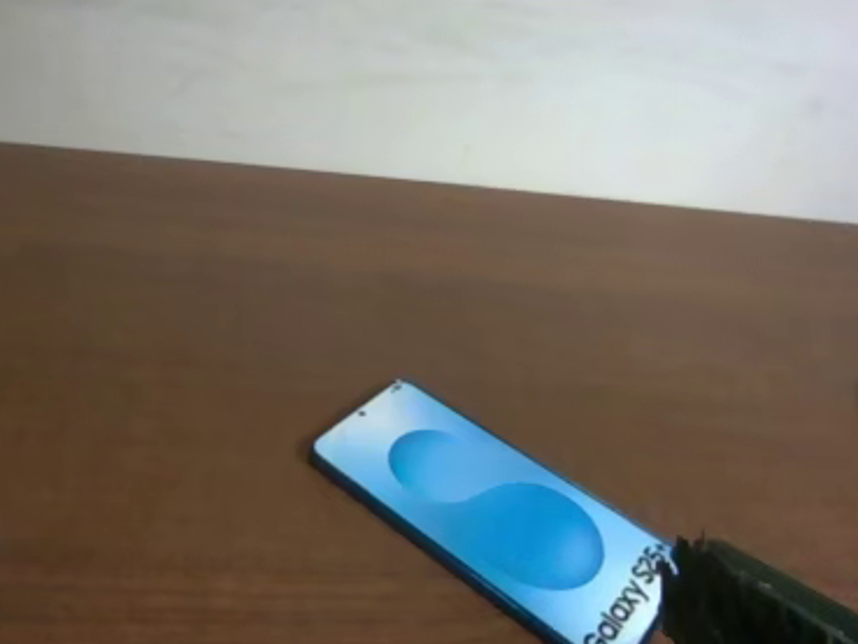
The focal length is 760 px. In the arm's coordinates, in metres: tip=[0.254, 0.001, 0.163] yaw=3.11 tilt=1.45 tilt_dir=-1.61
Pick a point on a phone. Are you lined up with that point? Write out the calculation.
Phone: at (522, 533)
Where the gripper would land if lowered vertically: below the picture
Offset right in the picture ~ 0.096 m
Offset up in the picture ~ 0.155 m
Picture right, in the arm's axes = (cos(yaw), sin(yaw)) = (cos(3.11), sin(3.11)) = (-1.000, 0.032)
Picture up, in the arm's axes = (-sin(yaw), cos(yaw)) = (-0.032, -1.000)
Move = offset right * picture right + offset up * picture up = 0.096 * (-1.000, 0.032) + 0.155 * (-0.032, -1.000) = (-0.101, -0.152) m
Target = tip + move = (0.254, 0.001) + (-0.101, -0.152) = (0.153, -0.151) m
Length of the move = sqrt((-0.101)**2 + (-0.152)**2) = 0.182 m
Lined up (within 0.02 m)? 0.182 >= 0.02, so no
